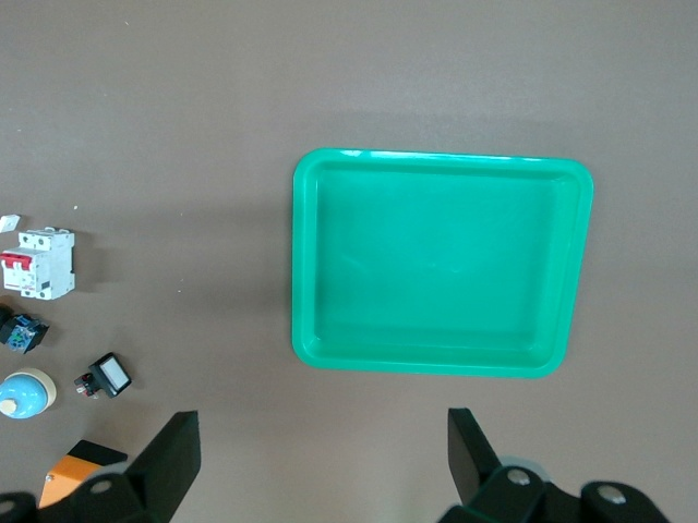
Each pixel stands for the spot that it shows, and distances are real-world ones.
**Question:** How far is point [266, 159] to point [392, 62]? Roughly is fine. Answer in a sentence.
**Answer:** Measured point to point, point [266, 159] and point [392, 62] are 18 cm apart.

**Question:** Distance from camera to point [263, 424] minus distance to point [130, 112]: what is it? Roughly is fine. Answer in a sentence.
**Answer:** Compared with point [130, 112], point [263, 424] is farther from the lens by 9 cm.

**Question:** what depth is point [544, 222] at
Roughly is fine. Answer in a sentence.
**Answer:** From where the picture was taken, point [544, 222] is about 50 cm away.

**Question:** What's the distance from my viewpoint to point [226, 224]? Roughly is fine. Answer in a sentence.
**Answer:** The distance between the camera and point [226, 224] comes out to 51 cm.

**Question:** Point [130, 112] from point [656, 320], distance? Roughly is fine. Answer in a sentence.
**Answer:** The straight-line distance between point [130, 112] and point [656, 320] is 68 cm.

